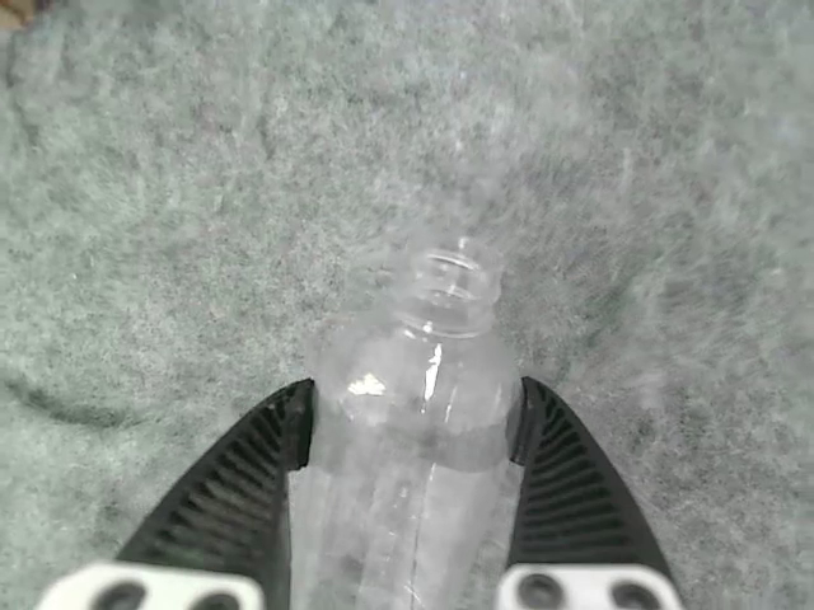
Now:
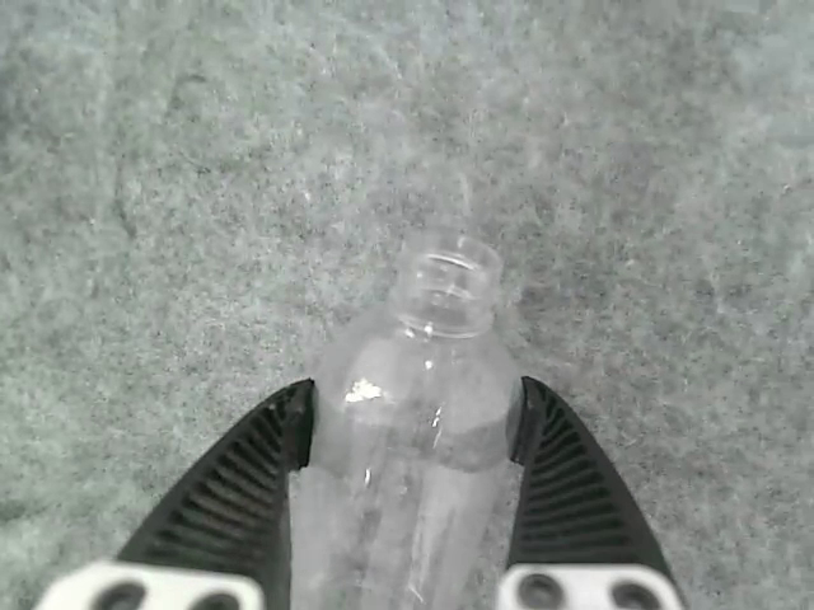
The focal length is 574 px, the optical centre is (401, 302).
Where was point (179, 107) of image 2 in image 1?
[341, 25]
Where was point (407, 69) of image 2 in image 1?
[591, 25]
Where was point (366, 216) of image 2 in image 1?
[516, 177]
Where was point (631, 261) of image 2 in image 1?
[779, 270]
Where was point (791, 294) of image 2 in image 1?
out of view
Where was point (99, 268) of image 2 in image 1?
[231, 184]
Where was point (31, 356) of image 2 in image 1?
[146, 263]
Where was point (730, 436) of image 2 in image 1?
out of view
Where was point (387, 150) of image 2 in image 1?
[551, 110]
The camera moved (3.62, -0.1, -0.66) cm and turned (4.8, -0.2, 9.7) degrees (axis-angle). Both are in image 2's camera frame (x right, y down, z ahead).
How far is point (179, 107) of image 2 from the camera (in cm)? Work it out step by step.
Same point in image 1: (341, 25)
Lens distortion: small
Corrected for the turn = (341, 25) rotated by (-4.8, 0.2, -9.7) degrees = (305, 95)
Parallax in x = 305 − 179 = 126 px
Pixels from centre = 305 − 401 = -96 px
Depth = (focal length × move right − pixels from centre × move ahead) ÷ parallax = (574 × 3.62 − (-96) × (-0.66)) ÷ 126 = (2077.88 − 63.36) ÷ 126 = 2014.52 ÷ 126 = 16.0 cm
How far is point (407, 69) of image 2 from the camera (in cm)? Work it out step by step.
Same point in image 1: (591, 25)
Lens distortion: small
Corrected for the turn = (591, 25) rotated by (-4.8, 0.2, -9.7) degrees = (542, 55)
Parallax in x = 542 − 407 = 135 px
Pixels from centre = 542 − 401 = 141 px
Depth = (focal length × move right − pixels from centre × move ahead) ÷ parallax = (574 × 3.62 − 141 × (-0.66)) ÷ 135 = (2077.88 − (-93.06)) ÷ 135 = 2170.94 ÷ 135 = 16.1 cm
